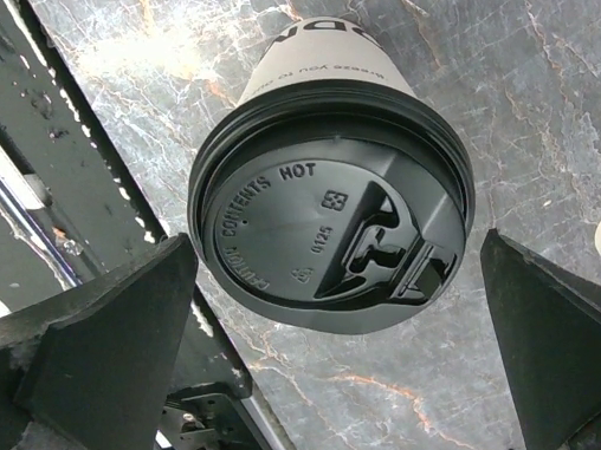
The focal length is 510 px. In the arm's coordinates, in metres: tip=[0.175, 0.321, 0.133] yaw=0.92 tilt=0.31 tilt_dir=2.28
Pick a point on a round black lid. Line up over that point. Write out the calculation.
Round black lid: at (333, 189)
Spot straight below the gripper: (337, 240)
Gap right in the picture ≈ -0.001 m
Gap up in the picture ≈ 0.019 m
Picture right, in the arm's axes = (cos(yaw), sin(yaw)) = (cos(0.92), sin(0.92)) = (0.606, 0.796)
Picture up, in the arm's axes = (-sin(yaw), cos(yaw)) = (-0.796, 0.606)
Move = gap right · picture right + gap up · picture up = -0.001 · (0.606, 0.796) + 0.019 · (-0.796, 0.606) = (-0.016, 0.011) m
New position = tip + move = (0.175, 0.321) + (-0.016, 0.011) = (0.159, 0.332) m
Length of the move = √((-0.016)² + 0.011²) = 0.019 m
Lined up before the move (within 0.02 m)? 0.019 < 0.02, so yes
